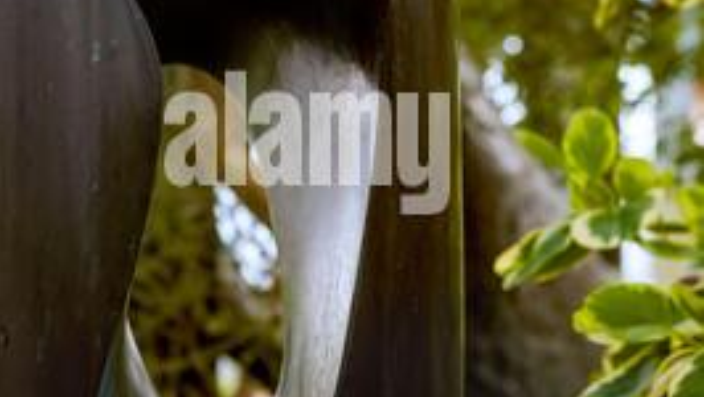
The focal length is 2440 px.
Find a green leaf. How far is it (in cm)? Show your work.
Pixel: (628, 313)
Edges: (575, 316), (678, 310)
Size in pixels = sqrt((678 - 575)^2 + (316 - 310)^2) = 103 px
True size ≈ 8.2 cm
Distance = focal length * true size / size in pixels = 2440 * 8.2 / 103 = 194.3 cm
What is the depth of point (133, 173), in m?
1.700
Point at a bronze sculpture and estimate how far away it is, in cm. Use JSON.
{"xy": [43, 168], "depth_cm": 168.1}
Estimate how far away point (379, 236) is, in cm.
174.3
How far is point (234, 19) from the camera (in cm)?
190.5
